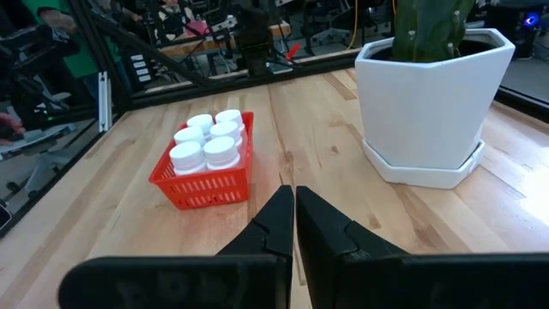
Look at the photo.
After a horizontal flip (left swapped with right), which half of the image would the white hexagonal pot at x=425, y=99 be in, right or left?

left

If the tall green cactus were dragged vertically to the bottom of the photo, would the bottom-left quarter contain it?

no

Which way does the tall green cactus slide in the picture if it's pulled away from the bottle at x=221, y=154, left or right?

right

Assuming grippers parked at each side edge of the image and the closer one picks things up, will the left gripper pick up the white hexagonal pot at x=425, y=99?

no

